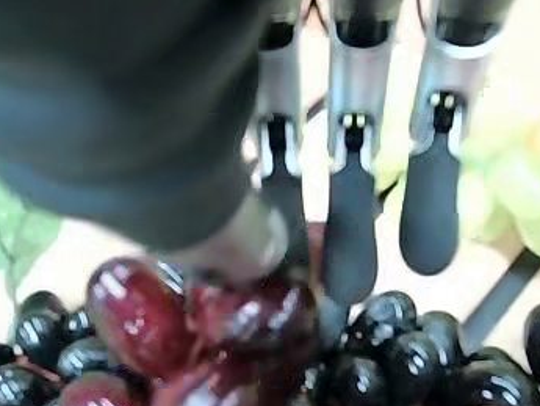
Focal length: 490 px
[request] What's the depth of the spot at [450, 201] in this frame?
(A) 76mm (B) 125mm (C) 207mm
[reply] B
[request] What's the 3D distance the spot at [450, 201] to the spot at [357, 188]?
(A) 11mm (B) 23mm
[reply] B
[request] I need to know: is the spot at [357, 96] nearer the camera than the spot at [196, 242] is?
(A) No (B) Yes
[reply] A
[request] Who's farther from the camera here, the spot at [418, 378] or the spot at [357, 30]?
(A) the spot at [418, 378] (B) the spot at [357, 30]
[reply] A
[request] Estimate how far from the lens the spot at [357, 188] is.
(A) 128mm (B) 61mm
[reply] A
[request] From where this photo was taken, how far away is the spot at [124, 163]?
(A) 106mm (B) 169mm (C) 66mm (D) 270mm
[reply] C
